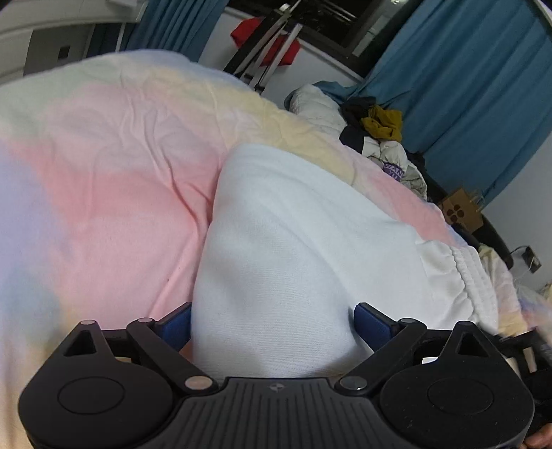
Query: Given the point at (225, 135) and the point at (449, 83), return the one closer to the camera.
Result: The point at (225, 135)
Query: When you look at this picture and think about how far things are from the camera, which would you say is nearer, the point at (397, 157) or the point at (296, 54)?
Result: The point at (397, 157)
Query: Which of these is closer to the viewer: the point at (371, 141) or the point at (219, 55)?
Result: The point at (371, 141)
